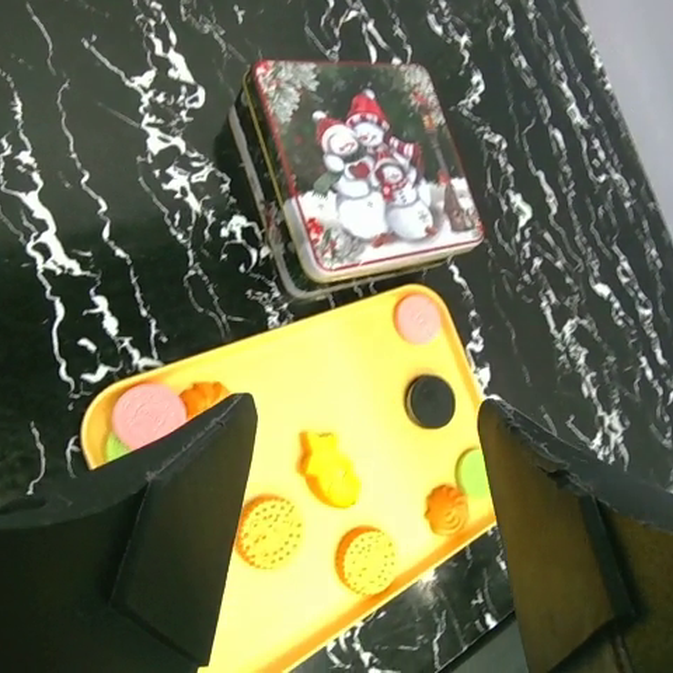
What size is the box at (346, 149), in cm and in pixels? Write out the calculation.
Physical size ≈ 17.2 cm
Edge pixels: (317, 63), (389, 274)
Apparent size = √((389 − 317)² + (274 − 63)²) = 223 px
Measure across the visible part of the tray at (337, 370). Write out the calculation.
Physical size ≈ 22.2 cm
Edge pixels: (252, 336), (350, 624)
Apparent size = √((350 − 252)² + (624 − 336)²) = 304 px
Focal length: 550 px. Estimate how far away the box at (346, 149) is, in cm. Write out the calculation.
Distance = focal length × physical size ÷ apparent size = 550 × 17.2 ÷ 223 = 42.4 cm
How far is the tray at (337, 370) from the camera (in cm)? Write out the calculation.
Distance = focal length × physical size ÷ apparent size = 550 × 22.2 ÷ 304 = 40.2 cm
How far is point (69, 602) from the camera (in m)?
0.061
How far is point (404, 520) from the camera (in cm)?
44.1
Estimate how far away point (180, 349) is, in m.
0.385
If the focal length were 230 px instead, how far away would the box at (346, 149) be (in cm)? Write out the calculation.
Distance = focal length × physical size ÷ apparent size = 230 × 17.2 ÷ 223 = 17.7 cm
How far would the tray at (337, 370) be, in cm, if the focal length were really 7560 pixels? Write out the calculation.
Distance = focal length × physical size ÷ apparent size = 7560 × 22.2 ÷ 304 = 552.1 cm
